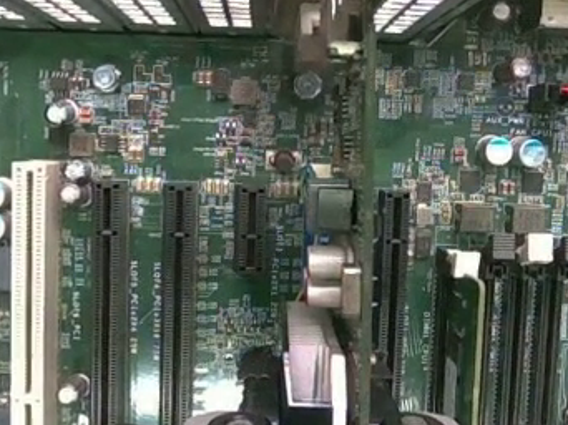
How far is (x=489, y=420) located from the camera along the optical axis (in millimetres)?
200

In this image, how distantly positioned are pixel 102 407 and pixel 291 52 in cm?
11.8

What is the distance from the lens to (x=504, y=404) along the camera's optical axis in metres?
0.20

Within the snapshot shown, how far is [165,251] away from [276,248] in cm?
3.3

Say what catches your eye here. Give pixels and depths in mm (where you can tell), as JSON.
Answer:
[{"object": "green motherboard", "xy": [195, 131], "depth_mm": 190}, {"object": "memory stick", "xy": [459, 339], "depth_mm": 179}, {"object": "gpu", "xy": [321, 273]}]

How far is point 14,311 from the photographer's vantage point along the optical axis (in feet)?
0.60

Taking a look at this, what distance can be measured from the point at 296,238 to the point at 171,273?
1.49 inches

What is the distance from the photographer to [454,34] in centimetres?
19.0

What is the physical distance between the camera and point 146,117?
18.9 centimetres

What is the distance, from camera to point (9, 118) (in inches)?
7.39

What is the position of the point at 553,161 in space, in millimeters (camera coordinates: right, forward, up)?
(80, 194, 15)

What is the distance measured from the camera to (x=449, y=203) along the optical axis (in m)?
0.20

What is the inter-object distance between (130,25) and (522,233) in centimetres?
12.6

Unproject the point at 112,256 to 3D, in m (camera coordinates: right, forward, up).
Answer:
(-0.050, 0.191, -0.013)

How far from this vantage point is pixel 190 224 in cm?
19.0
